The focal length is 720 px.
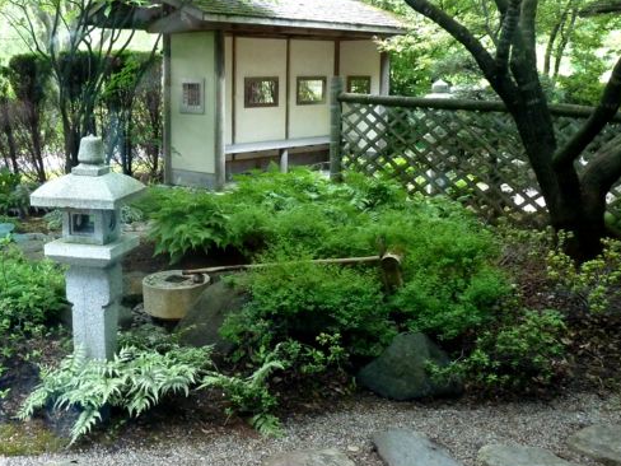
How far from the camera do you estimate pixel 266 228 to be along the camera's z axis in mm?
4843

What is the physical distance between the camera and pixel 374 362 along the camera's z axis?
386 centimetres

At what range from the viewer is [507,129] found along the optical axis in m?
6.69

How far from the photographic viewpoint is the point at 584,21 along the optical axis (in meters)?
13.2

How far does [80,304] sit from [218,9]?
23.6ft

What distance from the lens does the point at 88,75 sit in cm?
1009

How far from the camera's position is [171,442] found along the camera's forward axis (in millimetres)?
3235

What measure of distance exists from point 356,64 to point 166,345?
35.8ft

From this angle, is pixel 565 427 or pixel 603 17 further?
pixel 603 17

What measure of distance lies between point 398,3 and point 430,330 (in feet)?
44.7

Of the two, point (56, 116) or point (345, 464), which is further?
point (56, 116)

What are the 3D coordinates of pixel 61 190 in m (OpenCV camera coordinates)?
(-1.17, -0.20, 3.31)

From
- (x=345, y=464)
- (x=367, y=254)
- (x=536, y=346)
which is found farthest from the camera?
(x=367, y=254)

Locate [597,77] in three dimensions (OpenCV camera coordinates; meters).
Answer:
(5.23, -2.85, 13.32)

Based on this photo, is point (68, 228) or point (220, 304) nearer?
point (68, 228)

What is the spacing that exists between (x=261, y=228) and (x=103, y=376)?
71.7 inches

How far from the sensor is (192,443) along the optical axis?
3228mm

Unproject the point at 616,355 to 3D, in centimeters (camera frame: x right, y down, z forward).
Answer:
(177, 71, 425)

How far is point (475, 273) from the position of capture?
4.37 metres

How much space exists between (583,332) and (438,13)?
2261 mm

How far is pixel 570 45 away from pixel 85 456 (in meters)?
13.5

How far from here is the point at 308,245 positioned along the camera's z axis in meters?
4.63

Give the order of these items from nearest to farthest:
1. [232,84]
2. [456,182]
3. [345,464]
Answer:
[345,464] < [456,182] < [232,84]
